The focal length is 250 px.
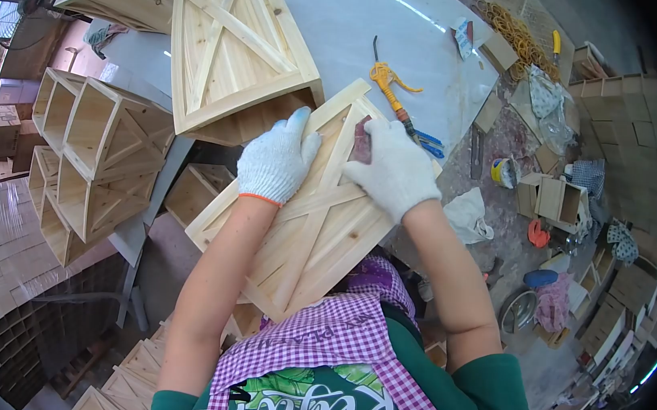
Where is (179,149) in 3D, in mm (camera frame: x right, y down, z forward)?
(-560, -217, 798)

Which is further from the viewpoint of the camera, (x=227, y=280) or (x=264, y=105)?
(x=264, y=105)

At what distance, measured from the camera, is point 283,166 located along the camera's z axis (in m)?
0.32

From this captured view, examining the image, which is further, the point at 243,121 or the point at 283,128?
the point at 243,121

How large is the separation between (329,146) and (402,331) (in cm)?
27.3

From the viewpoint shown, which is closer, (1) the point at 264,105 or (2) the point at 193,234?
(2) the point at 193,234

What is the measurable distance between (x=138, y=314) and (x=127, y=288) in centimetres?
31.4

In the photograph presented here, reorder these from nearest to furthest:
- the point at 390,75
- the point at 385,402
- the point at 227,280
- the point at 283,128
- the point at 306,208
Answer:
the point at 385,402 → the point at 227,280 → the point at 283,128 → the point at 306,208 → the point at 390,75

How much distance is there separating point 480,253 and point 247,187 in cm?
65.1

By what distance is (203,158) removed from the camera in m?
1.26

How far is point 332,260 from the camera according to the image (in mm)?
383

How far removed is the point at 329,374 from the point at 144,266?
1797 millimetres

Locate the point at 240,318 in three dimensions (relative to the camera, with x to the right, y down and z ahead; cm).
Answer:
(-41.7, 54.7, 104.2)

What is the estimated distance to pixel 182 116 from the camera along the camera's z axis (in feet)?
1.07

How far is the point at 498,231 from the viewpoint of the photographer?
1.986 ft

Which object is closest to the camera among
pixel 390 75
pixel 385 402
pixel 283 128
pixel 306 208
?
pixel 385 402

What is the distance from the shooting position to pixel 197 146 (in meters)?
1.12

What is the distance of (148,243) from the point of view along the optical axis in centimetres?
136.1

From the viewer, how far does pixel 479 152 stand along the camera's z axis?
0.57 m

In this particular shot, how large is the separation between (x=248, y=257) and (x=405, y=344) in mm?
229

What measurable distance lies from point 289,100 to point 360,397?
55.9 cm

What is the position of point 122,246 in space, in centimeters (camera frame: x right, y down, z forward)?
(-99.8, 19.4, 88.7)

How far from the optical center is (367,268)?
0.54 meters
